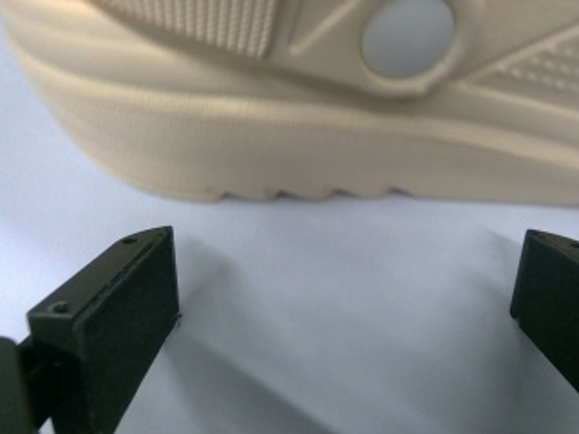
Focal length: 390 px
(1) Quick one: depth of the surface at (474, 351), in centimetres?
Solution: About 9.3 cm.
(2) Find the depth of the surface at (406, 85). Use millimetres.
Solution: It's roughly 73 mm from the lens.
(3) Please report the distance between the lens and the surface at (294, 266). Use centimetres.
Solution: 10.5 cm from the camera.
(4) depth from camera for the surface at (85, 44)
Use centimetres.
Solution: The camera is 7.3 cm from the surface at (85, 44).
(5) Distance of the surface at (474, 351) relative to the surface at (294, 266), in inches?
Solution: Best guess: 1.9 in.
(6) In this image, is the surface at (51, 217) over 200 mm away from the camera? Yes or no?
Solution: no
